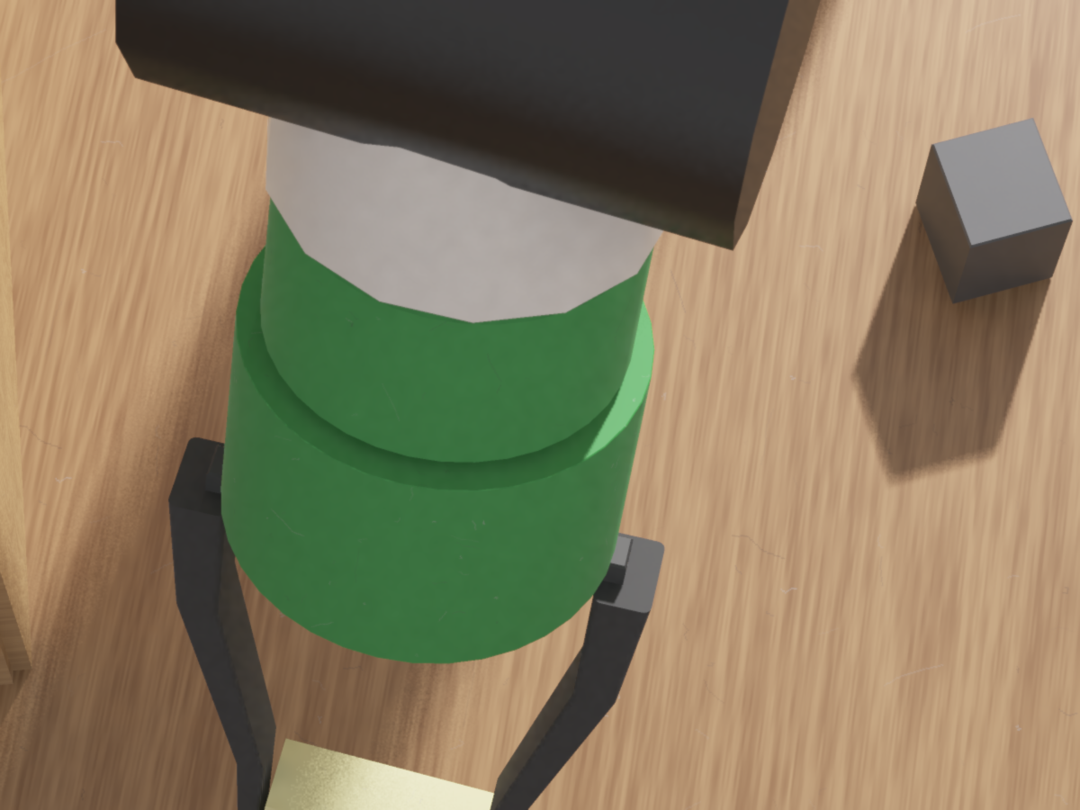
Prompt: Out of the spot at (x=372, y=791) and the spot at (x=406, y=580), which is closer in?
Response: spot at (x=406, y=580)

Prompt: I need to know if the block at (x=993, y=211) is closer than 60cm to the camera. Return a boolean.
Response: False

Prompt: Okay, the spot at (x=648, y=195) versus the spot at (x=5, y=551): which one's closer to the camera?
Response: spot at (x=648, y=195)

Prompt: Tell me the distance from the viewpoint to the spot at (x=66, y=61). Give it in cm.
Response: 102

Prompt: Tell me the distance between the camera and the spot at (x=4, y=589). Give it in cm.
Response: 90

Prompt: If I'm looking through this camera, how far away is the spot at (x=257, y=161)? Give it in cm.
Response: 101

